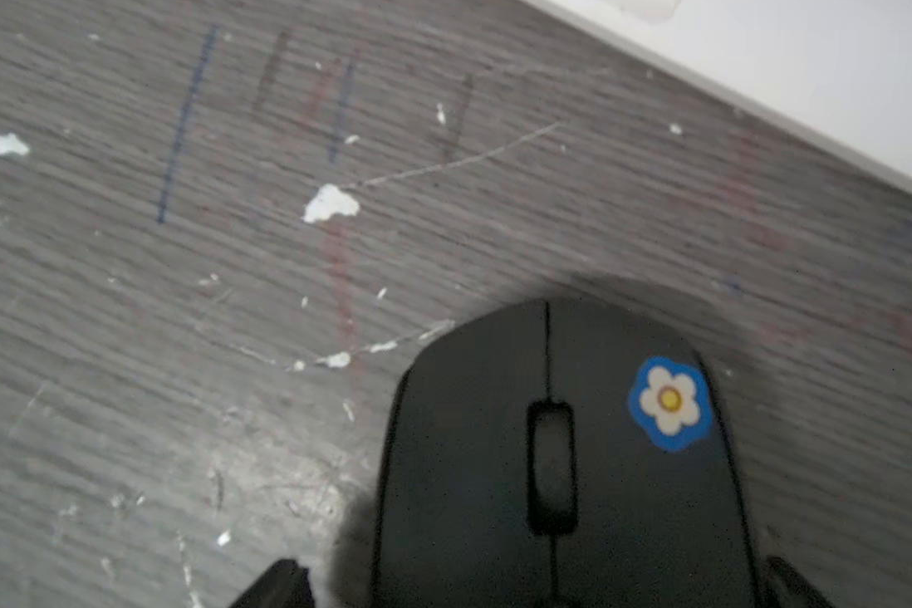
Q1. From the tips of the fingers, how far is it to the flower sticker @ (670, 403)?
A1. My estimate: 3.8 centimetres.

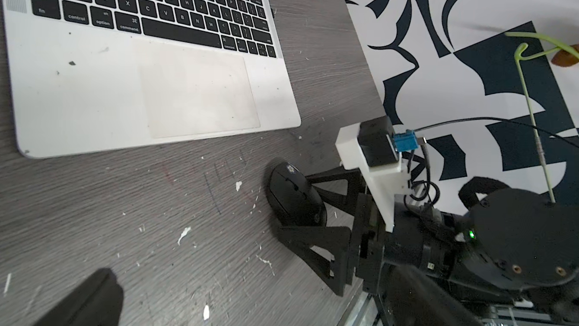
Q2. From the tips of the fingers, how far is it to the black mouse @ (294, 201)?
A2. My estimate: 23.3 centimetres.

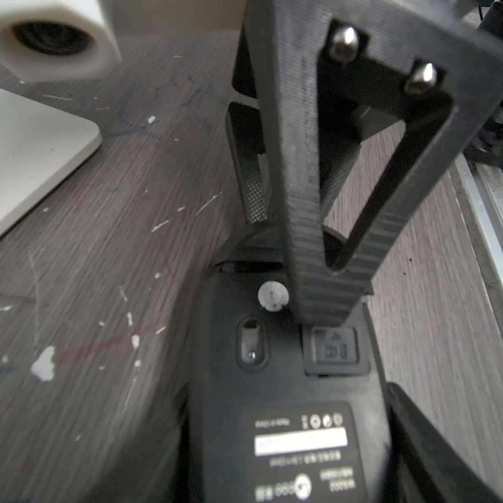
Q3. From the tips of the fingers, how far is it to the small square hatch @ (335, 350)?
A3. My estimate: 3.0 centimetres.

